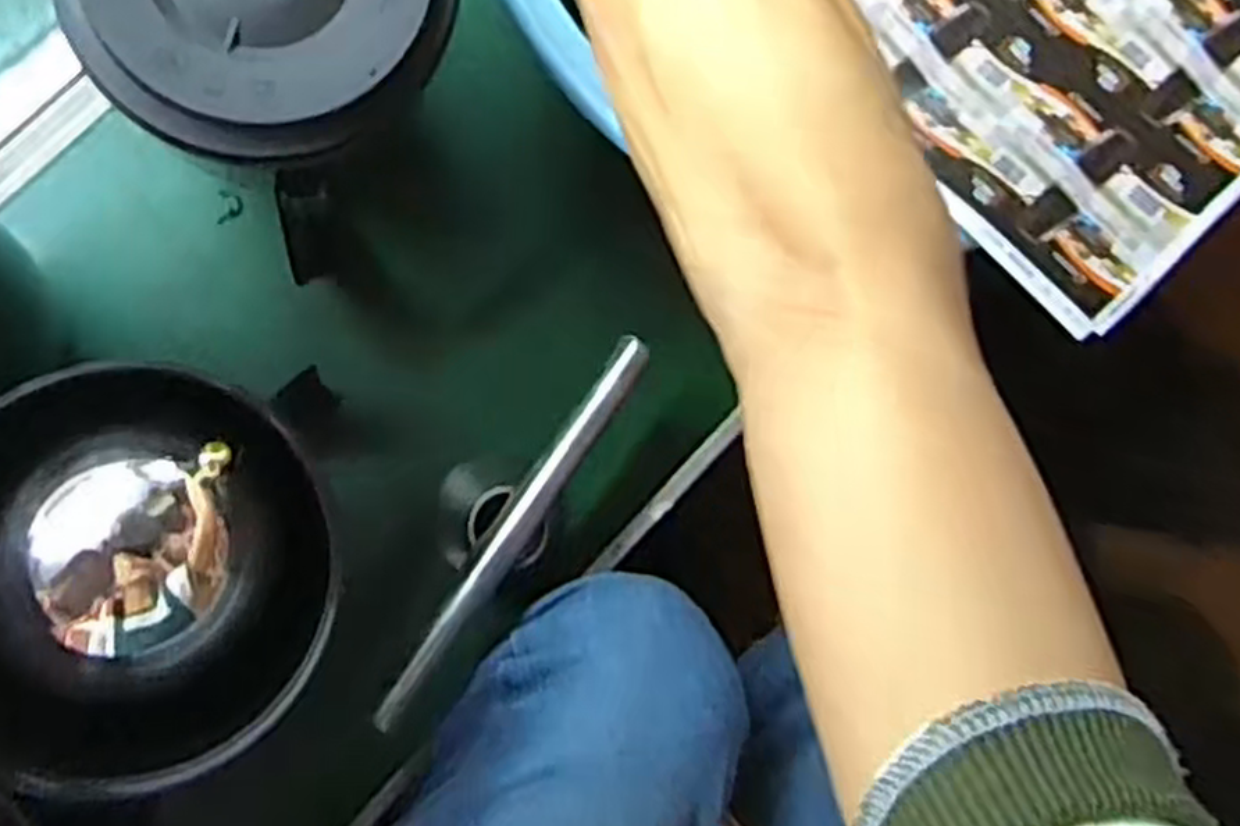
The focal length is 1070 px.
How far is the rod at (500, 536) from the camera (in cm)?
47.4
